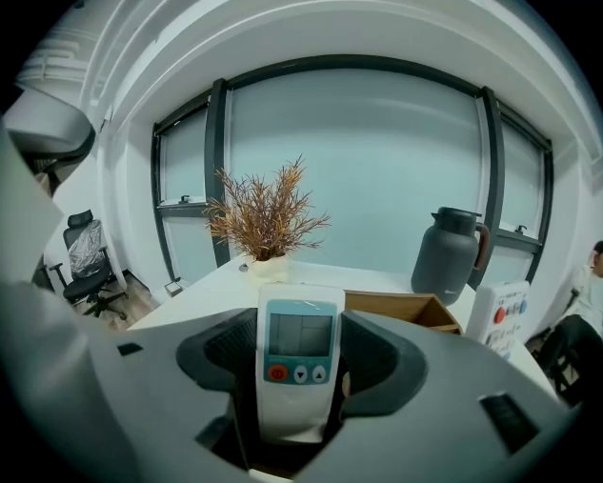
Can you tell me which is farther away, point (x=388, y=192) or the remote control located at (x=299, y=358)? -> Point (x=388, y=192)
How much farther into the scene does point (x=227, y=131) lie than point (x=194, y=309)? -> About 47.5 centimeters
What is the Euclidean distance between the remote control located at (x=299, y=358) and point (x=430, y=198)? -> About 88.9 centimeters
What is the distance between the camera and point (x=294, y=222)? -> About 29.1 centimeters
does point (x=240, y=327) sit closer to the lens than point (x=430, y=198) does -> Yes
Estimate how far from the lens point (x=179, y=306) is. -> About 24.8 centimeters
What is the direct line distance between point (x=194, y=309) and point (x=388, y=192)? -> About 86.1 centimeters
